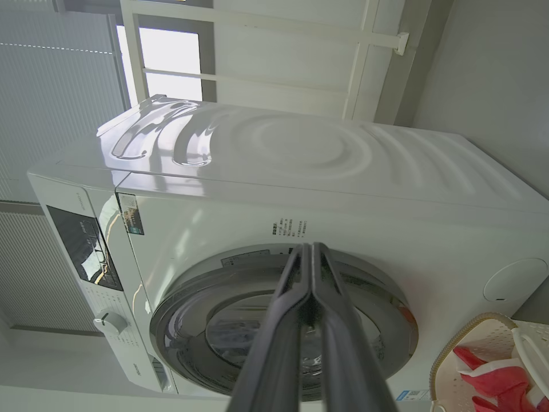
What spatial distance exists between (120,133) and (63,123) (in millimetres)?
1396

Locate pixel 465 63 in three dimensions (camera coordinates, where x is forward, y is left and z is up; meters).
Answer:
(0.836, -0.587, 0.443)

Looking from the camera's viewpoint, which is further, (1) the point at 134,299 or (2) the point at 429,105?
(2) the point at 429,105

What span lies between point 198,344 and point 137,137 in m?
0.41

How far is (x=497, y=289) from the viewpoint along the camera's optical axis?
0.43m

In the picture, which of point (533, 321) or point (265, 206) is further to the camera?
point (533, 321)

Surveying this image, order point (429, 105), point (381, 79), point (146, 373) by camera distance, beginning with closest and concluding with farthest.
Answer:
1. point (146, 373)
2. point (429, 105)
3. point (381, 79)

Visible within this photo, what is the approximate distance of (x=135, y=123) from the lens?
0.63 metres

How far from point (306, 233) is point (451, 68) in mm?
895

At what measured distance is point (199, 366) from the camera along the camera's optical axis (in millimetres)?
545

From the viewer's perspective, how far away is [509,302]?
1.451ft

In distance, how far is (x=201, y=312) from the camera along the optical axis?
18.30 inches

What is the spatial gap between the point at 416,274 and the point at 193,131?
51.7 centimetres

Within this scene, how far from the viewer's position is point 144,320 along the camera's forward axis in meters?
0.56

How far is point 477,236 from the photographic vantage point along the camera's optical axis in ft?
1.27

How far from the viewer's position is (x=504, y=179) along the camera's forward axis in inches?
21.89

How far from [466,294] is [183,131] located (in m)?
0.62

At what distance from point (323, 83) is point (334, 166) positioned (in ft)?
2.94

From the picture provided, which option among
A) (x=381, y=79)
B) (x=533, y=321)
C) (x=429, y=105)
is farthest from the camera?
(x=381, y=79)

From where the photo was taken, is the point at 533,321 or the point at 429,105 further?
the point at 429,105

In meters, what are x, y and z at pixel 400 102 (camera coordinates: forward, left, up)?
(1.094, -0.496, 0.409)

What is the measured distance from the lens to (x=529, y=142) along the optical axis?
0.56 m

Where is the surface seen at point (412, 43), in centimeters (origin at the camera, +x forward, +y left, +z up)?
(103.9, -51.2, 60.8)
